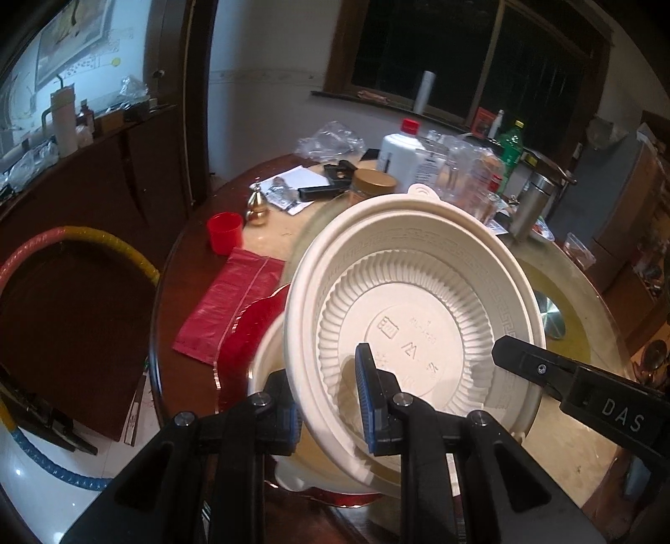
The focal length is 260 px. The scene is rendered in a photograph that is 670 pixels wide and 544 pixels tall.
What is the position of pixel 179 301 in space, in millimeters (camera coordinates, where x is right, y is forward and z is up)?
(-198, 291, -23)

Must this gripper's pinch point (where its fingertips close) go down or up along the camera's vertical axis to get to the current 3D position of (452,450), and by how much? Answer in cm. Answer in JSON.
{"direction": "down", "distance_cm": 1.9}

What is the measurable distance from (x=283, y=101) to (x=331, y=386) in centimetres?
165.5

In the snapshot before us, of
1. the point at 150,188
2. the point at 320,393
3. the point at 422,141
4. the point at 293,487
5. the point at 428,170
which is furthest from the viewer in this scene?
the point at 150,188

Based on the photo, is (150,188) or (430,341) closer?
(430,341)

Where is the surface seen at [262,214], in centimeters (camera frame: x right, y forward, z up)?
(-11.7, 41.1, 11.6)

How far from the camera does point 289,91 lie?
1.216m

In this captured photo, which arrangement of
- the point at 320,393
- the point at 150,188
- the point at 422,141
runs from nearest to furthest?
the point at 320,393
the point at 422,141
the point at 150,188

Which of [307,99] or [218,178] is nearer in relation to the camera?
[307,99]

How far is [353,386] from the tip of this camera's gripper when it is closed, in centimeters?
2.2

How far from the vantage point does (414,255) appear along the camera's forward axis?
0.484 ft

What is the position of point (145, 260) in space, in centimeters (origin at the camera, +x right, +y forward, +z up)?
(-67.6, 75.7, 8.3)

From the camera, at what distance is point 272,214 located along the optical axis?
449 millimetres

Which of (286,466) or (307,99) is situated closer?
(286,466)

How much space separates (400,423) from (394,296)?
0.281 ft

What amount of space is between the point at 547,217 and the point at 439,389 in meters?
1.610

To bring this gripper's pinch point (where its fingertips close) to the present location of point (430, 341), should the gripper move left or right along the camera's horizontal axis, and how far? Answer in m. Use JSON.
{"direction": "right", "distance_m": 0.058}

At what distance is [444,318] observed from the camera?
0.493ft

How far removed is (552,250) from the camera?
62.8 centimetres

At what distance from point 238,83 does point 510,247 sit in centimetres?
167.3

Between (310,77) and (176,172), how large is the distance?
3.059ft

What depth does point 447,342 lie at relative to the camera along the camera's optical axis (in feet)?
0.471

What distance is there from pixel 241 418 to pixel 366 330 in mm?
83

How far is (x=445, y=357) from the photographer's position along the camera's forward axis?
5.46 inches

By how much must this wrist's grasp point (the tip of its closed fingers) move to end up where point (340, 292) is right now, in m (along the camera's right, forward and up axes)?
(0.005, 0.001, 0.030)

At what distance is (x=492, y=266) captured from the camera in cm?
13.3

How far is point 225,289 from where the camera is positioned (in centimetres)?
29.8
